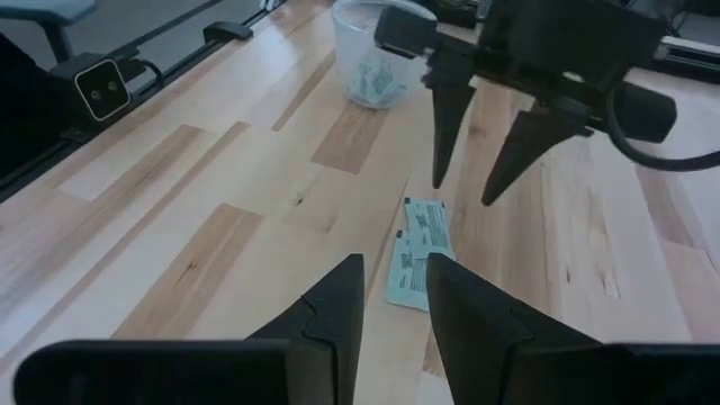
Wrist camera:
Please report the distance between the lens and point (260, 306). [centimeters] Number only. 23.2
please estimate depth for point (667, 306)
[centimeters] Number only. 26.4
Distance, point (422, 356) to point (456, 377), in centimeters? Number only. 14.9
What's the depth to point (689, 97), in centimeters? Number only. 50.2
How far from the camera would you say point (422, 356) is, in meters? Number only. 0.221
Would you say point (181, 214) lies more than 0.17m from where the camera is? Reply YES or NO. YES
